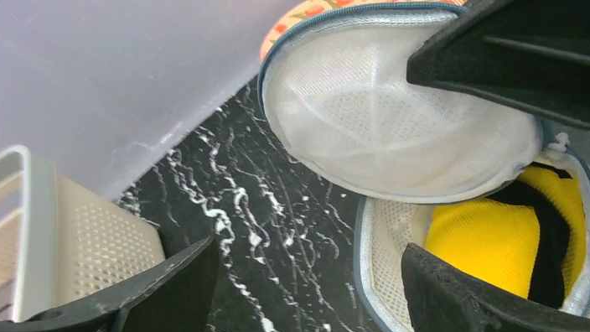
Input: In the photo, does the basket at x=61, y=245 appear to the left of the hand?
Output: Yes.
Input: Along the gripper's pointing direction, how far is the fingertip plane from the basket at x=61, y=245?
Output: 10 cm.
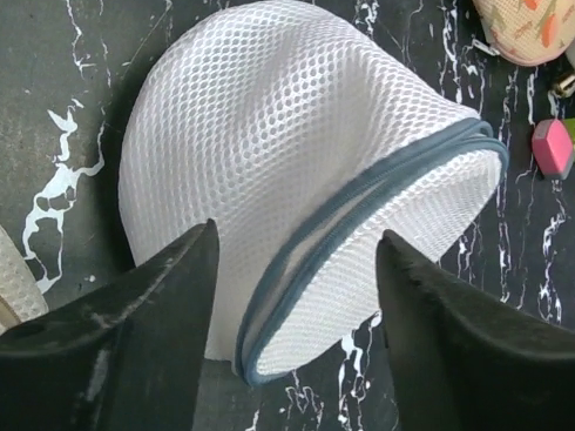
Input: In the photo, does the pink block at x=553, y=149 appear to the left of the hand?
Output: No.
Input: Along the gripper's pointing direction, how far is the fingertip plane from the pink block at x=553, y=149?
Output: 25 cm.
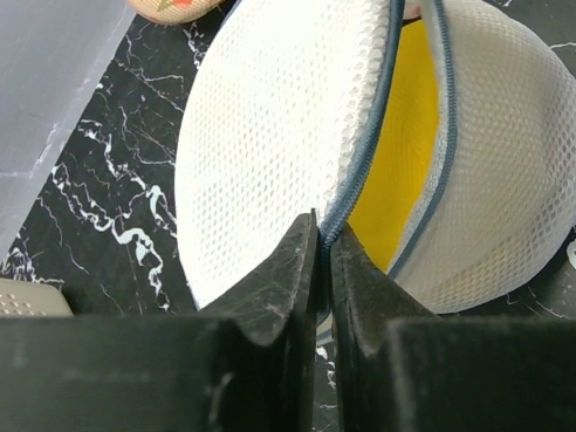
Input: In the photo, does the laundry bag at x=408, y=129 appear to the left of the hand?
Output: No.
Input: Along the gripper's pointing direction, how far is the fingertip plane from the laundry bag at x=408, y=129?
Output: 5 cm.
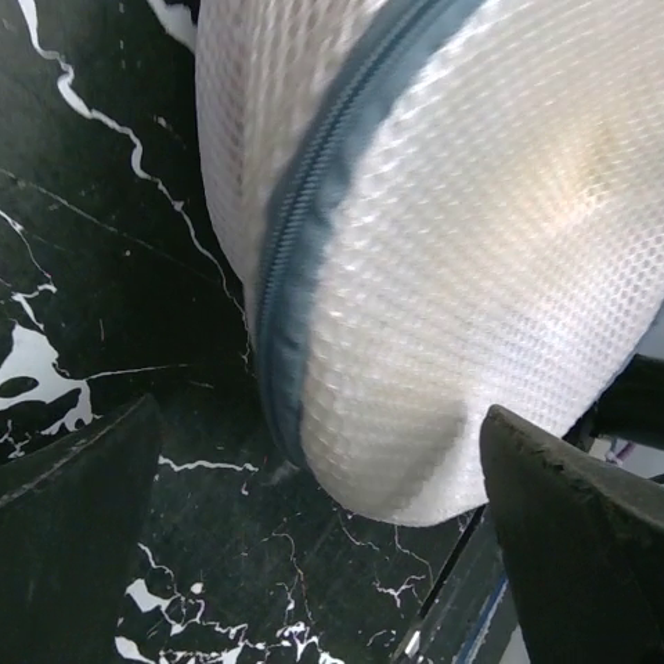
Input: In the photo, does the laundry bag at x=471, y=152 appear to the left of the hand?
Output: No.
